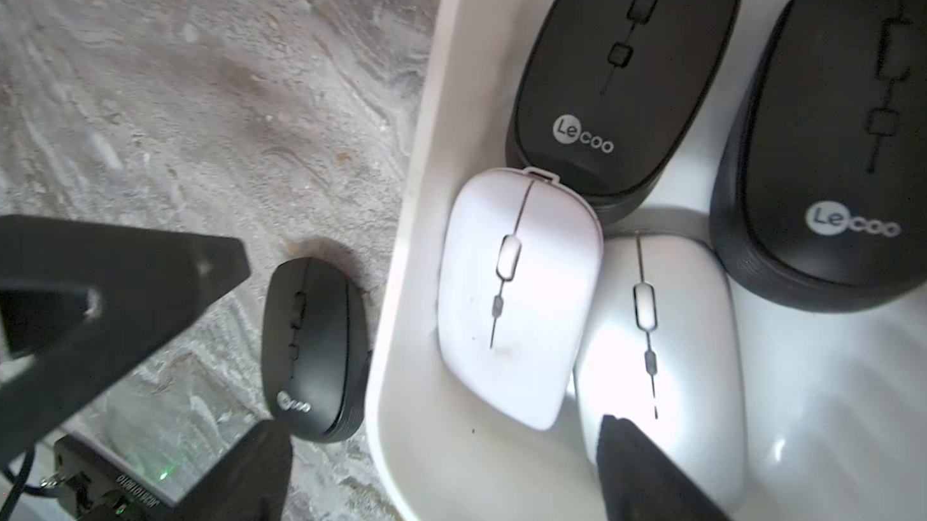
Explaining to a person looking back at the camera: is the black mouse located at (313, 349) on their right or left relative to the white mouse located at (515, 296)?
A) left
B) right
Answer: B
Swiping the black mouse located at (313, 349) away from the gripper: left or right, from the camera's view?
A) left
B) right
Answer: A
